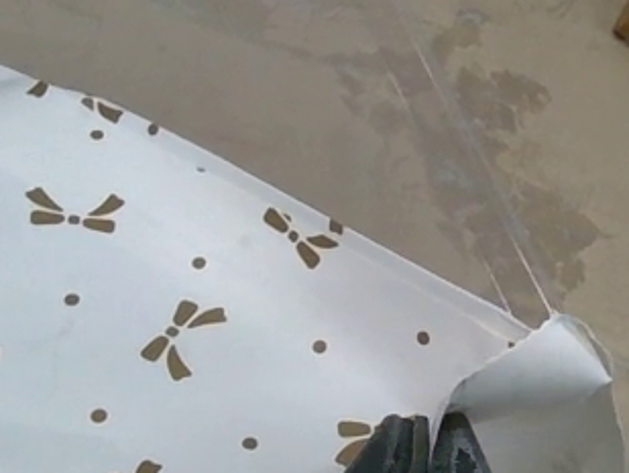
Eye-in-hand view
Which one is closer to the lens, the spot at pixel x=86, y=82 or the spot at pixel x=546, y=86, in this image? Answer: the spot at pixel x=86, y=82
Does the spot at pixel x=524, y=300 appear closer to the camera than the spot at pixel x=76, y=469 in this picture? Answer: no
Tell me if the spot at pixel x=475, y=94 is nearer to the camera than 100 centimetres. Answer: yes
